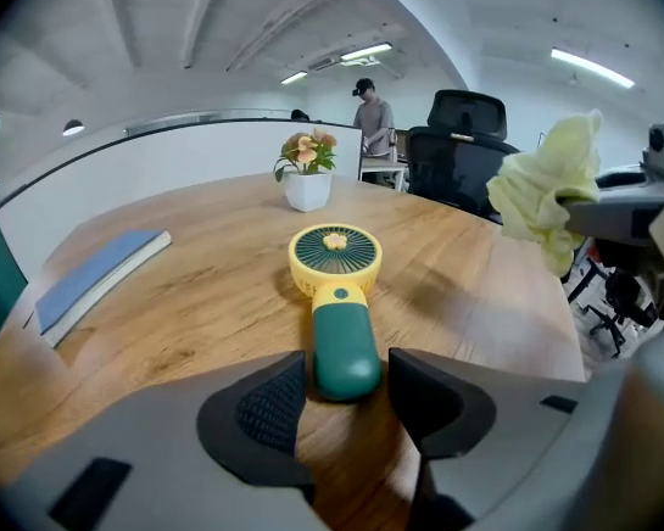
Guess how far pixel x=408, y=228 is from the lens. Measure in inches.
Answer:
around 11.9 in
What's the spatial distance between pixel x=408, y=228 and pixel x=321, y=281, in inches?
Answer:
around 9.2 in
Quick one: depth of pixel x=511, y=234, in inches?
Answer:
around 3.7 in
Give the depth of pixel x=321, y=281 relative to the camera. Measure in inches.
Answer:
around 5.2 in
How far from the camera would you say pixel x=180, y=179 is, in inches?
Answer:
around 21.7 in
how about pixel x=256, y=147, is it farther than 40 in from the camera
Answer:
no
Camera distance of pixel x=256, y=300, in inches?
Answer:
around 6.1 in
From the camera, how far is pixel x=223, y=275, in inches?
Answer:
around 7.0 in
